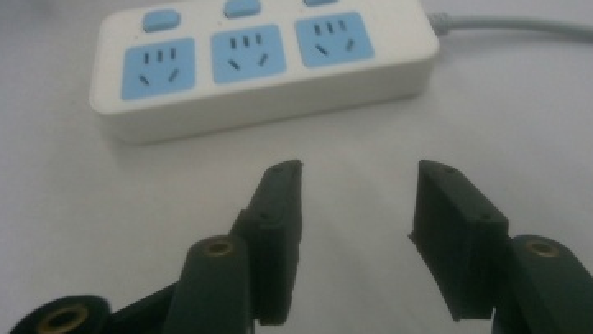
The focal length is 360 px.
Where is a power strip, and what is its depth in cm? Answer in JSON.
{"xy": [222, 61], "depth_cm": 16.9}
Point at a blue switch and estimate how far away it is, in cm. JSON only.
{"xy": [163, 20], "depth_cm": 18.3}
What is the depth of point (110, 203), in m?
0.168
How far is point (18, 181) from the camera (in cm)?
17.4
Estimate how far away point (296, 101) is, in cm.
17.6
